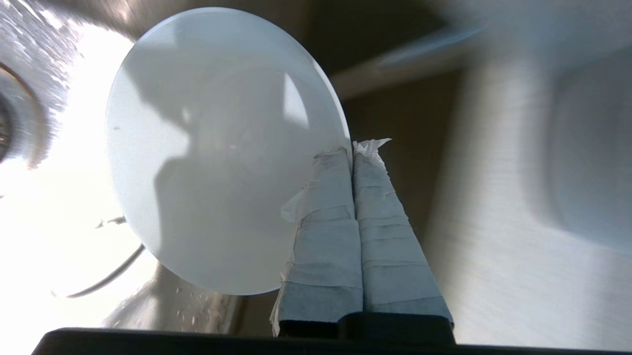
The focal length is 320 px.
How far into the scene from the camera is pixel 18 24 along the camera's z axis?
0.754 ft

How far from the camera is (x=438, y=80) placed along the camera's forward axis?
18.2 cm

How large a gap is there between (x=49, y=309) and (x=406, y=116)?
0.30 meters

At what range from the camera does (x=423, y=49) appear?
17.8 cm

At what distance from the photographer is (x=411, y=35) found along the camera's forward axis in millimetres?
175

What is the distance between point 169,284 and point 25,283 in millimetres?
101

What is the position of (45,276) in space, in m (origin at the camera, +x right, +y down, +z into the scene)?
(-0.210, 0.075, 0.241)

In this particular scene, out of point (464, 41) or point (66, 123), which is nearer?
point (464, 41)

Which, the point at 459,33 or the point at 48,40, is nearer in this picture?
the point at 459,33

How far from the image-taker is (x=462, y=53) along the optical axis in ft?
0.56

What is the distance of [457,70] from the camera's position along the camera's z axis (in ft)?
0.58

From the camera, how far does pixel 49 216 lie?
243 mm

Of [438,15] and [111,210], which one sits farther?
[111,210]

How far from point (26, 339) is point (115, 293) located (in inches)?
2.42

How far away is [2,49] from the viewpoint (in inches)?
8.93

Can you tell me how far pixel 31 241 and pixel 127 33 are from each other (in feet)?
0.59

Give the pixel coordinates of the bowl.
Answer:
[217,148]

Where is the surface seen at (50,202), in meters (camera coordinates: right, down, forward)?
(-0.208, 0.018, 0.244)
